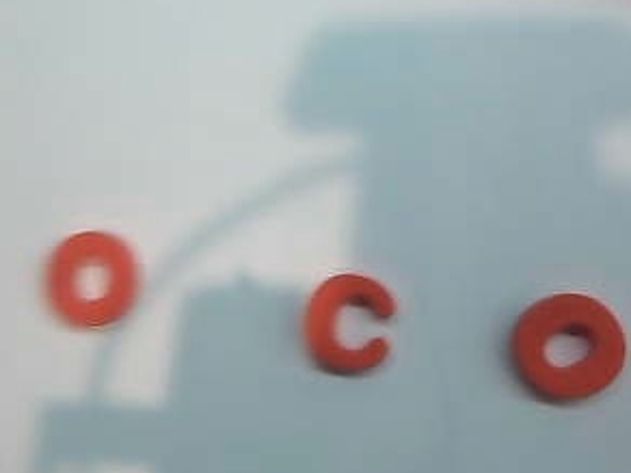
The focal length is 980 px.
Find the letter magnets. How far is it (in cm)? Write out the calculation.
Position in the image: (96, 277)
Opposite edges: (92, 232), (92, 327)
Size in pixels = 327 − 232 = 95 px
True size ≈ 2.5 cm
Distance from the camera = focal length × true size ÷ size in pixels = 980 × 2.5 ÷ 95 = 25.8 cm
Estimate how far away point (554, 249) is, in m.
0.244
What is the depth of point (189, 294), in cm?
25.6
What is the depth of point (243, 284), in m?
0.254
